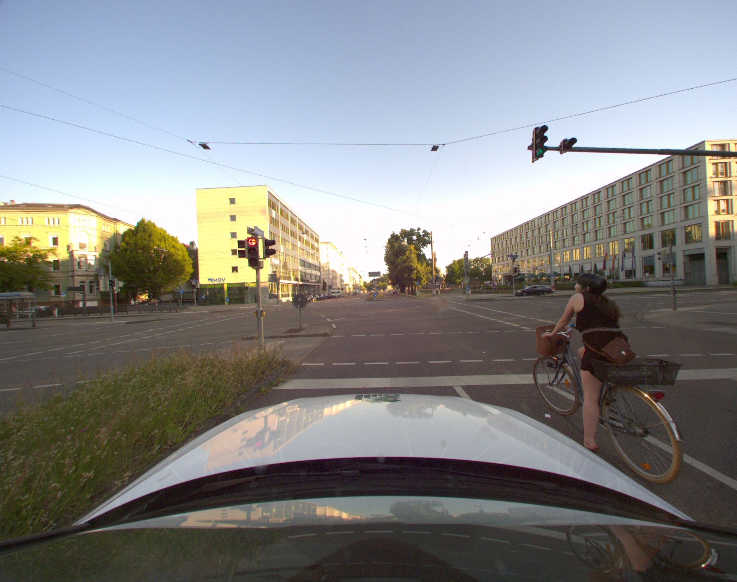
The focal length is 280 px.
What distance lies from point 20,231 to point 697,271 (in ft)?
357

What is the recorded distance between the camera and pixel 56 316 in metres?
30.8

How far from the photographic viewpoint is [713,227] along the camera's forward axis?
4369 cm

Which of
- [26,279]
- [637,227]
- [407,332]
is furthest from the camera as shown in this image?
[637,227]

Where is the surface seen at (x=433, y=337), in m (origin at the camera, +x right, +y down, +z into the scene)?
(1.95, 1.55, 8.95)

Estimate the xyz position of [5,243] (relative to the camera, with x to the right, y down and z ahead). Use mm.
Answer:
(-56462, -6900, 42305)

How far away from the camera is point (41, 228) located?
4329 centimetres

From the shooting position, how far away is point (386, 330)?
11.0m

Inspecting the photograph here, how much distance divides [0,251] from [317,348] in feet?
189

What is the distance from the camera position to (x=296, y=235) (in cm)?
7347

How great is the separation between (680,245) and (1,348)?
78.8 m

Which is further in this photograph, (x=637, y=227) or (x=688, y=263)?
(x=637, y=227)

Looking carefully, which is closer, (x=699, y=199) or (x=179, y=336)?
(x=179, y=336)

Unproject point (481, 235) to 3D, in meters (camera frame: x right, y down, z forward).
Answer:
(8.66, -4.27, 22.06)

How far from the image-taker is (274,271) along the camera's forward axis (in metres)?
56.7

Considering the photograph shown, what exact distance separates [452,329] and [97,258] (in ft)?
198

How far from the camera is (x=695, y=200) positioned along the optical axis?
4552 centimetres

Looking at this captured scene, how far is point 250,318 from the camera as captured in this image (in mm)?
18852

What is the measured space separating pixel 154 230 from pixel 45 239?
14519 mm

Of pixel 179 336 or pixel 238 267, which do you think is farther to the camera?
pixel 238 267

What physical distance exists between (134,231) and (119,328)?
40573 millimetres

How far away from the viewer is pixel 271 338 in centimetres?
979

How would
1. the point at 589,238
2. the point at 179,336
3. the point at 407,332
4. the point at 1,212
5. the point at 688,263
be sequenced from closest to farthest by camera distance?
1. the point at 407,332
2. the point at 179,336
3. the point at 1,212
4. the point at 688,263
5. the point at 589,238
